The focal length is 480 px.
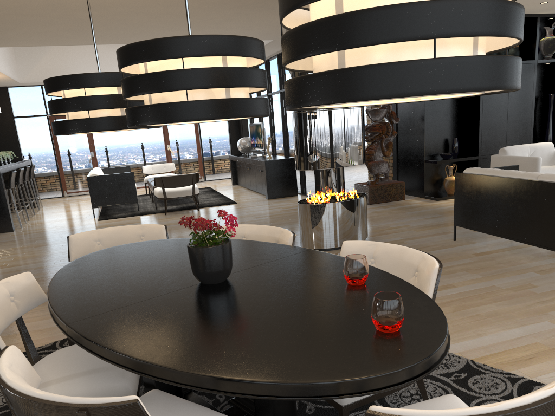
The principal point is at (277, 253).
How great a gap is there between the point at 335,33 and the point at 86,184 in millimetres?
12560

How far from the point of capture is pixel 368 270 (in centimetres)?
199

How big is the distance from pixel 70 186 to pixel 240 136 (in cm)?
463

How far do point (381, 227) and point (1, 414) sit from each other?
475cm

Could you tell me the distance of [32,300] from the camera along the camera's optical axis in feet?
7.39

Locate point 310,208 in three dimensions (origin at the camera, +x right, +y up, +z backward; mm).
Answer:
(358, 489, -5132)

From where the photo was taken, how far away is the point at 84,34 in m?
6.41

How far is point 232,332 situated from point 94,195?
7882 millimetres

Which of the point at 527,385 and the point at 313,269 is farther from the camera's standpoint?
the point at 527,385

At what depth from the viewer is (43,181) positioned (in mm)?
12090

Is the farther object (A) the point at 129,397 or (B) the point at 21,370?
(B) the point at 21,370

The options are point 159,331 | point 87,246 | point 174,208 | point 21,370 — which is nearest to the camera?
point 21,370

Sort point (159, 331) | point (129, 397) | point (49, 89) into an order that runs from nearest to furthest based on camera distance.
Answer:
point (129, 397)
point (159, 331)
point (49, 89)

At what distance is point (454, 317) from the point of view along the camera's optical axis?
331 cm

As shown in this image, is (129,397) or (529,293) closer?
(129,397)

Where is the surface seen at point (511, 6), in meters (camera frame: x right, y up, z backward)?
(0.45, 0.47, -0.92)

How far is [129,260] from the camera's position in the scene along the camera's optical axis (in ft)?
8.09

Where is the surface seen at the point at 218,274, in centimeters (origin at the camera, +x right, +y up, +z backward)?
(-24, -8, -194)

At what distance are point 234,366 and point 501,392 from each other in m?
1.69

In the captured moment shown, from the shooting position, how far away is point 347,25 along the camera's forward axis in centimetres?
91

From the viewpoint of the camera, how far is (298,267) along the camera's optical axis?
6.94ft

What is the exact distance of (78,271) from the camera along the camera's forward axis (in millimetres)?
2338

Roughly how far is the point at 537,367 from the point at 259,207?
6.19m
